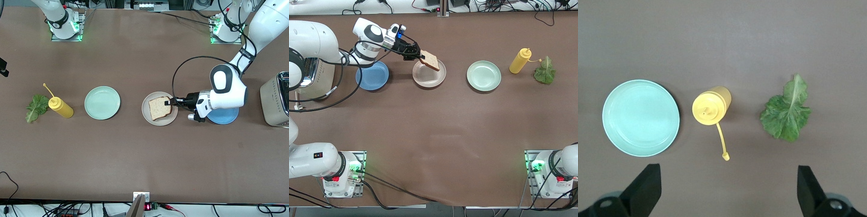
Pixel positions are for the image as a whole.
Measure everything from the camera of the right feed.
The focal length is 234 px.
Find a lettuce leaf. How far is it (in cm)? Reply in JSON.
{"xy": [786, 112], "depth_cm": 58.1}
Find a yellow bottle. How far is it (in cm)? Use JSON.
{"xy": [711, 106], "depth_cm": 43.6}
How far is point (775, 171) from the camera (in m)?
0.613
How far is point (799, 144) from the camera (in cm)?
60.7
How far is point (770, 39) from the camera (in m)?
0.591
